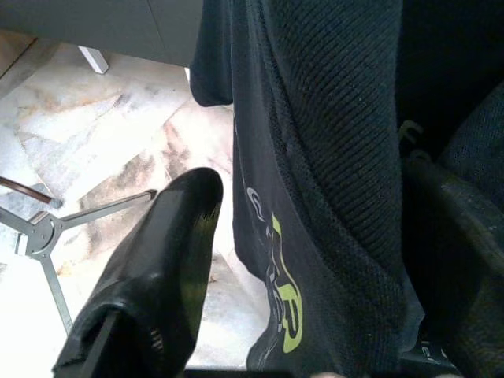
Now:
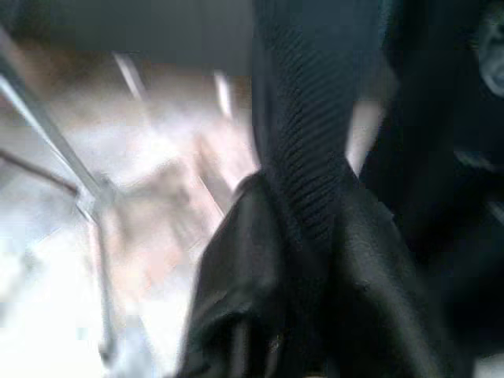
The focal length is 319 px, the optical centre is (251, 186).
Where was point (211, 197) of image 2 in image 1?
hidden
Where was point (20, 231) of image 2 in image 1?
out of view
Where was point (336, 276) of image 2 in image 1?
on the gripper
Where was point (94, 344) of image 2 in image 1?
hidden
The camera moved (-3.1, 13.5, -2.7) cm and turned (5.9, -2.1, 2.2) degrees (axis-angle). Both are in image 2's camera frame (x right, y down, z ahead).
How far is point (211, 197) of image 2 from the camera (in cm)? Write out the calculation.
In image 1: hidden, so can't triangulate
Estimated depth ≈ 90.2 cm
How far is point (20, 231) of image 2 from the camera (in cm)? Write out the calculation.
In image 1: out of view, so can't triangulate
Estimated depth ≈ 92.0 cm
